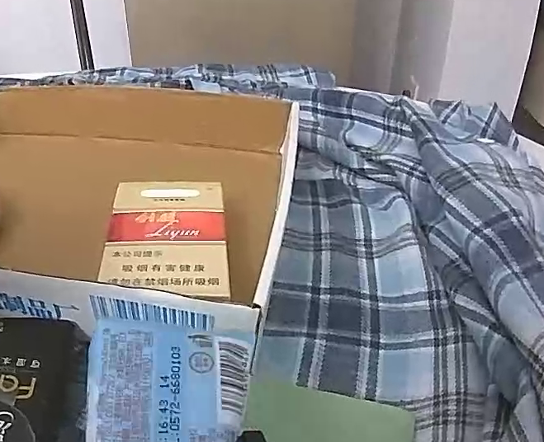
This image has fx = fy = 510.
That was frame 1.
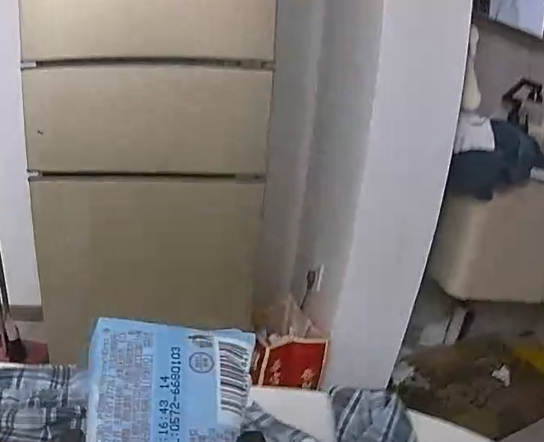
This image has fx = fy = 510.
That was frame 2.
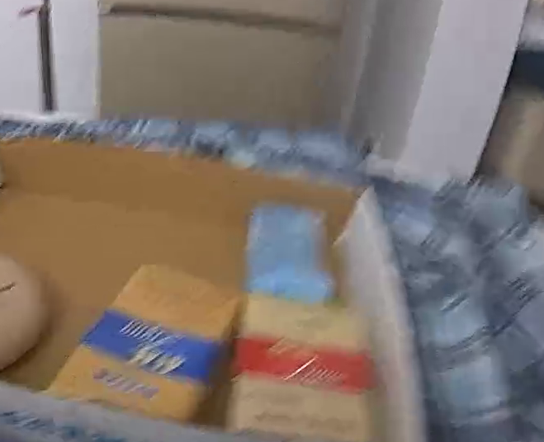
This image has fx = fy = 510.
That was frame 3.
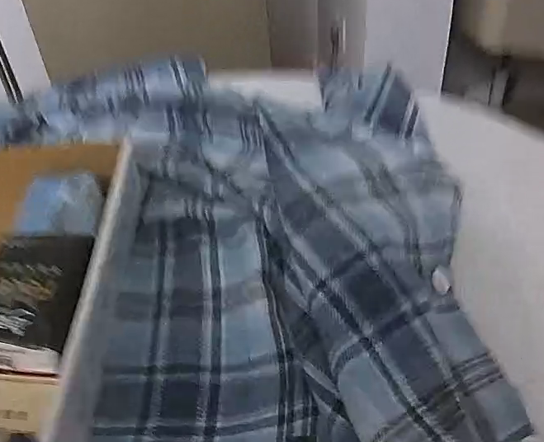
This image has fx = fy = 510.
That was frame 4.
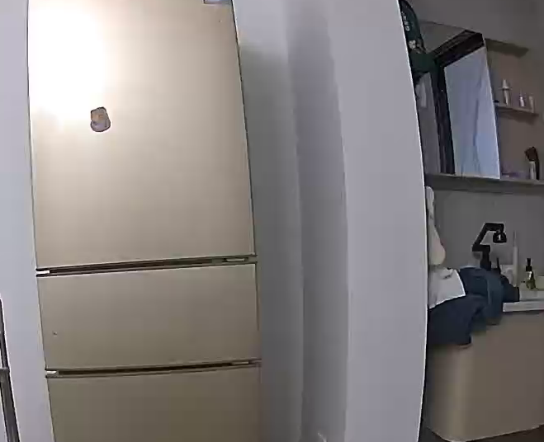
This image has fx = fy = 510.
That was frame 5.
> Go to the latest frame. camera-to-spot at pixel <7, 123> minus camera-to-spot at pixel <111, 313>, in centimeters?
The gap is 44.0 cm.
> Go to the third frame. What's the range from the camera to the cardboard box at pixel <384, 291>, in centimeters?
Estimated at 23.3 cm.
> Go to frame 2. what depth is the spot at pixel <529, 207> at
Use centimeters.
I'd estimate 129.8 cm.
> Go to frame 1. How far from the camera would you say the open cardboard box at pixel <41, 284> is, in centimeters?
The depth is 17.9 cm.
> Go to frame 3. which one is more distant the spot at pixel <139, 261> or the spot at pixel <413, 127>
The spot at pixel <413, 127>.
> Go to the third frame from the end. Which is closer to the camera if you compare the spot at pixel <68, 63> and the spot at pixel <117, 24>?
The spot at pixel <117, 24>, it seems.
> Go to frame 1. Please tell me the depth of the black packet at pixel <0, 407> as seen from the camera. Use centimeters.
The camera is 15.0 cm from the black packet at pixel <0, 407>.
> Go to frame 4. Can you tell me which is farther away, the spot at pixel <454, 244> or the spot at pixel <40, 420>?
That would be the spot at pixel <454, 244>.
